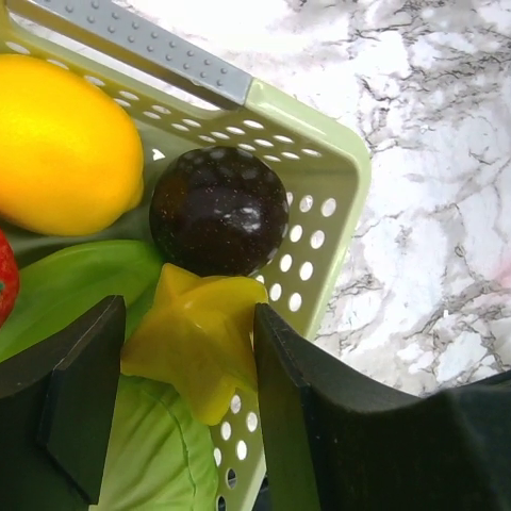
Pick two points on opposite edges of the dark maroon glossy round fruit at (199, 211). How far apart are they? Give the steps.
True size ≈ 6.2 cm
Opposite edges: (149, 211), (287, 211)
Size in pixels = 287 − 149 = 138 px
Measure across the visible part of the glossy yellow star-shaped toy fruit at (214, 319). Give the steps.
True size ≈ 4.4 cm
Opposite edges: (178, 392), (235, 277)
Size in pixels = √((235 − 178)² + (392 − 277)²) = 128 px
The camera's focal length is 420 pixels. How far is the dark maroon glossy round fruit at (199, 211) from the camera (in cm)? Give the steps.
Depth = focal length × true size / size in pixels = 420 × 6.2 / 138 = 18.9 cm
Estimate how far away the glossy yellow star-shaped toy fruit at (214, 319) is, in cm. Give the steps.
Depth = focal length × true size / size in pixels = 420 × 4.4 / 128 = 14.4 cm
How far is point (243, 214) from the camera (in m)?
0.175
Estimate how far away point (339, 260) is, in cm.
17.4
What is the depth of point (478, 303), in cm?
34.3
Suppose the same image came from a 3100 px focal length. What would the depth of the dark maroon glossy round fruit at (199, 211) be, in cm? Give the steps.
Depth = focal length × true size / size in pixels = 3100 × 6.2 / 138 = 139.3 cm
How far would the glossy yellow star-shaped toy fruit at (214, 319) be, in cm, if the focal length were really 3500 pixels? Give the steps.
Depth = focal length × true size / size in pixels = 3500 × 4.4 / 128 = 120.3 cm
